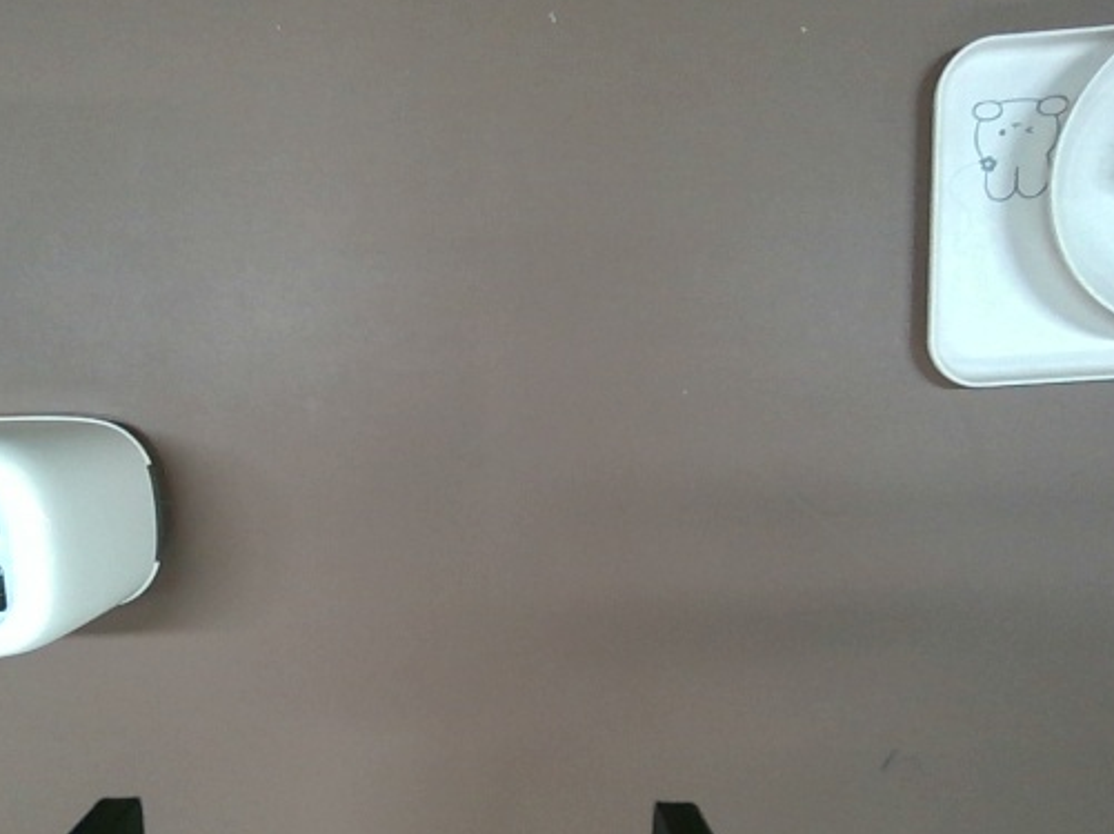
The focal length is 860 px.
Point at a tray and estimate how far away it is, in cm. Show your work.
Pixel: (1015, 319)
Edge pixels: (1027, 34), (1044, 381)
Size in the image = sqrt((1044 - 1027)^2 + (381 - 34)^2) = 347 px
Actual size: about 22.3 cm
Depth = focal length * actual size / size in the image = 860 * 22.3 / 347 = 55.3 cm
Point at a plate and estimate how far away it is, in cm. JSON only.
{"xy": [1103, 205], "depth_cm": 56.0}
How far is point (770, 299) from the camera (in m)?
0.586
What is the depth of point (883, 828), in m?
0.641
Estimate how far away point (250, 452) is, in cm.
61.5
